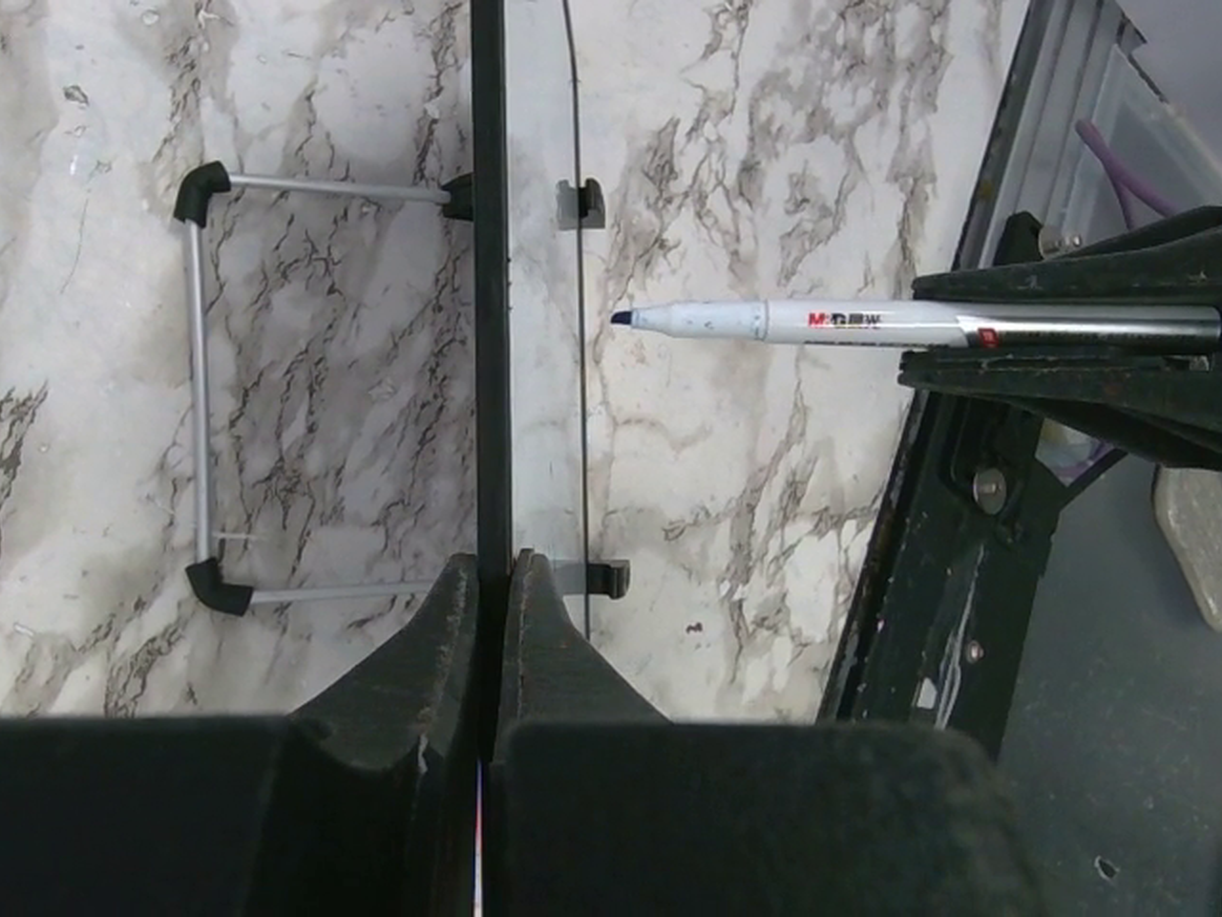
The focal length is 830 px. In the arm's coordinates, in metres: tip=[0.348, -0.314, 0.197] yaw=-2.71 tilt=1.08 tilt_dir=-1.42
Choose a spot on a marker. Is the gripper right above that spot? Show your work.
Marker: at (862, 323)
Spot straight below the gripper: (300, 580)
Error right in the image ≈ 0.076 m
Error up in the image ≈ 0.052 m
Image right, in the arm's axes = (cos(yaw), sin(yaw)) = (cos(-2.71), sin(-2.71)) = (-0.908, -0.418)
Image up, in the arm's axes = (-sin(yaw), cos(yaw)) = (0.418, -0.908)
Move = error right × image right + error up × image up = 0.076 × (-0.908, -0.418) + 0.052 × (0.418, -0.908) = (-0.047, -0.079) m
Goal = tip + move = (0.348, -0.314) + (-0.047, -0.079) = (0.301, -0.393) m
Length of the move = √((-0.047)² + (-0.079)²) = 0.092 m
Lined up (within 0.02 m)? 0.092 ≥ 0.02, so no
